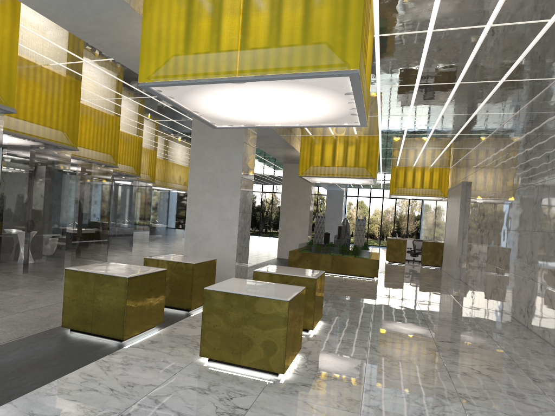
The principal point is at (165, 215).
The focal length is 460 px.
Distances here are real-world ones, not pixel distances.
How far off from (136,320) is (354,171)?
566 inches

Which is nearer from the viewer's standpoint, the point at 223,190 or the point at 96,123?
the point at 223,190

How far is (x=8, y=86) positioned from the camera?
8188 mm

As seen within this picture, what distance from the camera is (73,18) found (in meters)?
7.65

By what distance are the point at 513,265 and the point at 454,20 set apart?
8462 millimetres

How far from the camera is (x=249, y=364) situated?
6738mm

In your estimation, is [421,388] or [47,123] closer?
[421,388]

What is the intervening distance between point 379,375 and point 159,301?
3.88 meters

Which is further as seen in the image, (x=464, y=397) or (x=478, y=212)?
(x=478, y=212)

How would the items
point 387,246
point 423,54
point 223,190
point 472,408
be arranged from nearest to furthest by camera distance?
1. point 472,408
2. point 423,54
3. point 223,190
4. point 387,246

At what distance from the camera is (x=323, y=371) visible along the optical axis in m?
7.06

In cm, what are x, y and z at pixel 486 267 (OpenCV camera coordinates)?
(1129, 184, 1623)

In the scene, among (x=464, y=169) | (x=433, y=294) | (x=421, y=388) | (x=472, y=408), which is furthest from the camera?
(x=464, y=169)

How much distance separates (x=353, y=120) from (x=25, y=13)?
21.3ft

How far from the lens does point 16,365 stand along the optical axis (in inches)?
253

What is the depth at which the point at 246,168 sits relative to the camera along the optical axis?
13.5m

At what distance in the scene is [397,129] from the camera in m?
17.3

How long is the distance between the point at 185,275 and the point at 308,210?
17.0 m

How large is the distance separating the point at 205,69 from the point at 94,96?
9.55m

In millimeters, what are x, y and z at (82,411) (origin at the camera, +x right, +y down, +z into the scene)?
(-931, 2186, 5146)

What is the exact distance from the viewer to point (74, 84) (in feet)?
43.9

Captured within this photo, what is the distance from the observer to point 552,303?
9.92 meters

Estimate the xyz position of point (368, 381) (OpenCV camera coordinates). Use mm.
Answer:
(2969, 2437, 6762)
